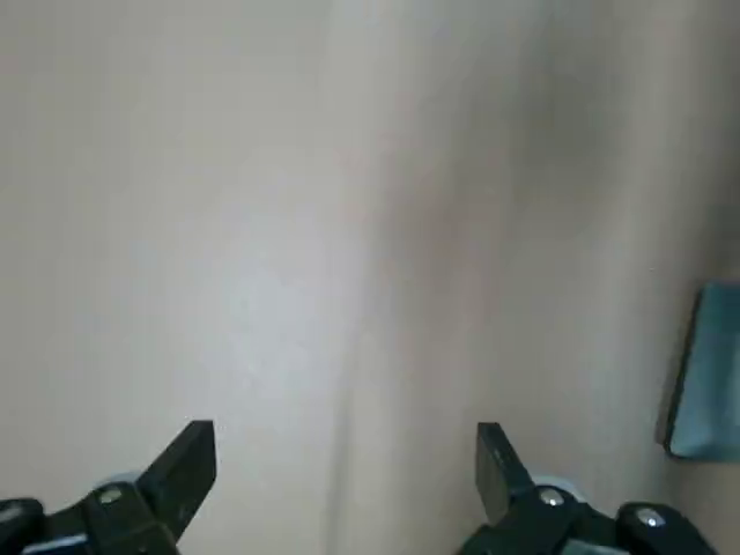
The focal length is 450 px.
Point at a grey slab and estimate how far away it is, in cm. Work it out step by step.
Position in the image: (708, 369)
Opposite edges: (703, 288), (703, 459)
Span in the image = 459 - 288 = 171 px
Actual span ~ 21.1 cm
Depth = focal length * actual span / span in the image = 450 * 21.1 / 171 = 55.5 cm
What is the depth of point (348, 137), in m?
0.486
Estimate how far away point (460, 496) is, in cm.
54.1
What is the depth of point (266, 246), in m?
0.499
